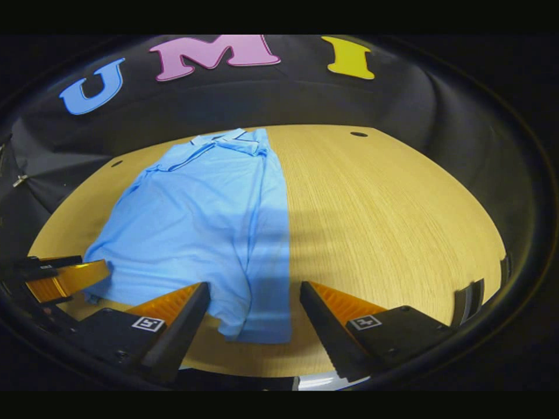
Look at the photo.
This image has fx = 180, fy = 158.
Compare the spot at <229, 325> with the spot at <365, 113>: which one is closer to the camera?

The closer one is the spot at <229, 325>.

Work out how far the spot at <362, 159> is from the camera's viewpoint.

Maybe 35.1 cm.

Given the spot at <233, 184> and the spot at <365, 309>, return the one farther from the camera.

The spot at <233, 184> is further away.

Which is further into the scene, the spot at <319, 208> or the spot at <204, 333>?

Looks like the spot at <319, 208>.

